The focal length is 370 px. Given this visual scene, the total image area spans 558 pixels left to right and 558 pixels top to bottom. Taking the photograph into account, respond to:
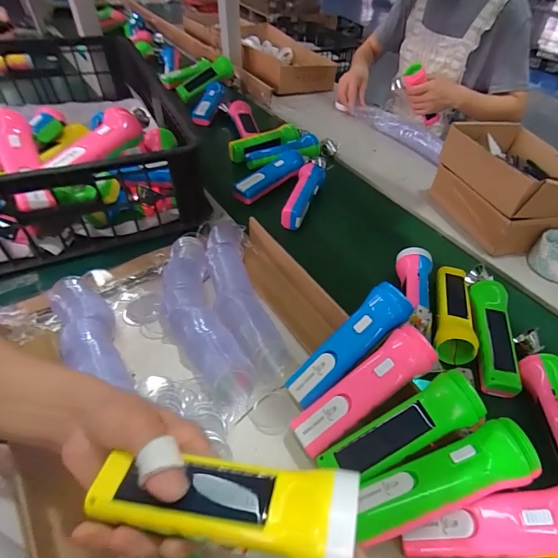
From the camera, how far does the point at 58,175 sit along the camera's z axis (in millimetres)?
499

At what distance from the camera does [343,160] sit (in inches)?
32.56

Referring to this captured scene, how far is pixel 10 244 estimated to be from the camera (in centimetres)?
53.3

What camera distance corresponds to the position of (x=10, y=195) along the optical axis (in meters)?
0.495

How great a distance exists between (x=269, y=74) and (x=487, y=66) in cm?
60.0

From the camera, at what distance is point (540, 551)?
247mm

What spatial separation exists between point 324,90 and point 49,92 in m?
0.716

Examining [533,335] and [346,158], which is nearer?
[533,335]

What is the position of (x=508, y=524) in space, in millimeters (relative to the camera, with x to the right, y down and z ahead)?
(181, 192, 262)

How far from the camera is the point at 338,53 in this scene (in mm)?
2081

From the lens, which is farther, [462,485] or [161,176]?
[161,176]

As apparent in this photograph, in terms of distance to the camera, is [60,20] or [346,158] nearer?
[346,158]

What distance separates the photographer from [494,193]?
0.559 m

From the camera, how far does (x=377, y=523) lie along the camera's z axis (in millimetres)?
280

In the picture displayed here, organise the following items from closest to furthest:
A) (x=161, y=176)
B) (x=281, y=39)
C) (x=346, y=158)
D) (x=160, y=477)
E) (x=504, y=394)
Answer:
1. (x=160, y=477)
2. (x=504, y=394)
3. (x=161, y=176)
4. (x=346, y=158)
5. (x=281, y=39)

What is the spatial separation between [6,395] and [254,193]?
0.477m

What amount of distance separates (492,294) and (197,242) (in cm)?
42.0

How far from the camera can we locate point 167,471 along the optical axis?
219 mm

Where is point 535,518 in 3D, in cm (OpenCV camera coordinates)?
(19.5, 18.1, 25.0)

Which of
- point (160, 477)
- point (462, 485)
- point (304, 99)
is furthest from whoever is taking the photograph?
point (304, 99)

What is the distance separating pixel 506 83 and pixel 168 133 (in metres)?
0.870

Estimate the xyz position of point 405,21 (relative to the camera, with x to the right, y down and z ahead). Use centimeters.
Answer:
(38.9, -77.3, 106.7)

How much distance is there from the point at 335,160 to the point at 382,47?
0.608m
